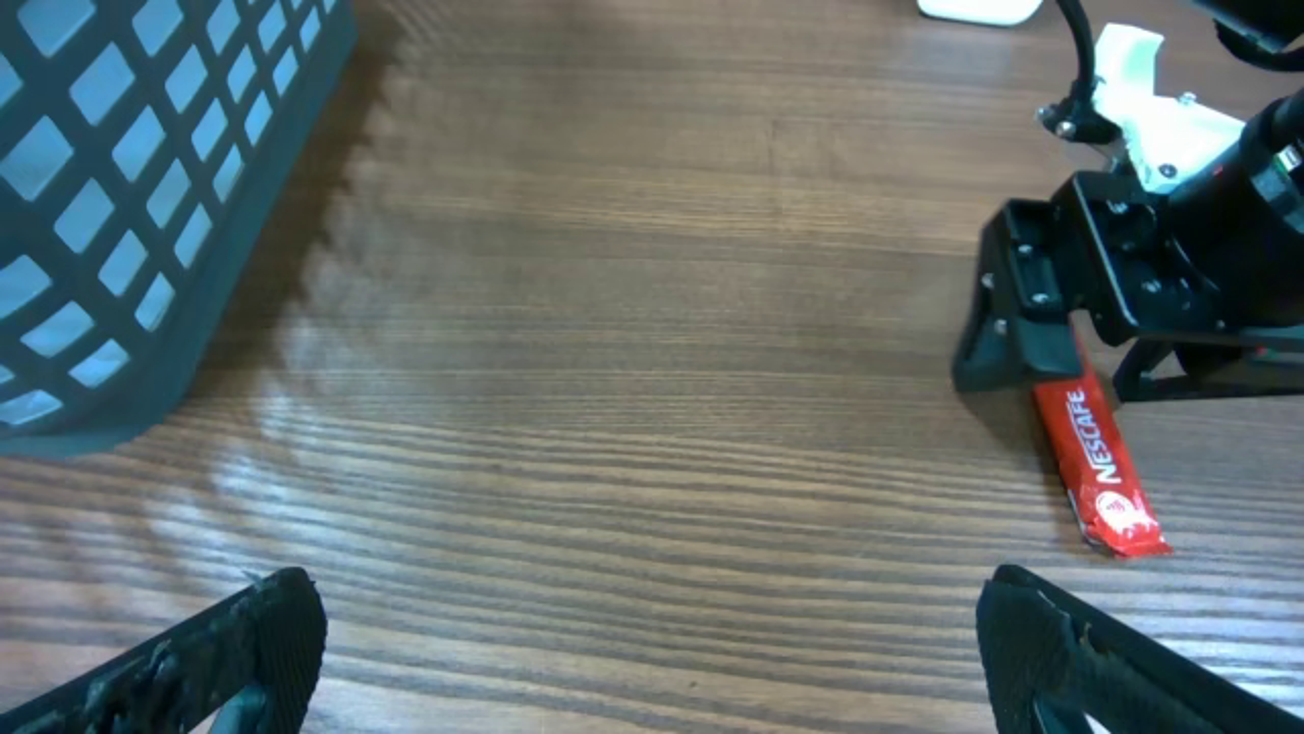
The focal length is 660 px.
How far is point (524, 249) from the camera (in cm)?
33.4
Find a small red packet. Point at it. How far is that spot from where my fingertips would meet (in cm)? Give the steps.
Where the fingertips would meet: pixel (647, 602), depth ≈ 9.5 cm
Small red packet: pixel (1097, 472), depth ≈ 27.1 cm
Ahead = object depth − fingertip depth = 27.1 − 9.5 = 17.6 cm
Right of the fingertips ≈ 18.4 cm
Down from the fingertips ≈ 0.9 cm
Distance = √(ahead² + right² + down²) = √(17.6² + 18.4² + 0.9²) = 25.5 cm
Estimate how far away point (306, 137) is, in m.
0.356
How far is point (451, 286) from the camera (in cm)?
31.9
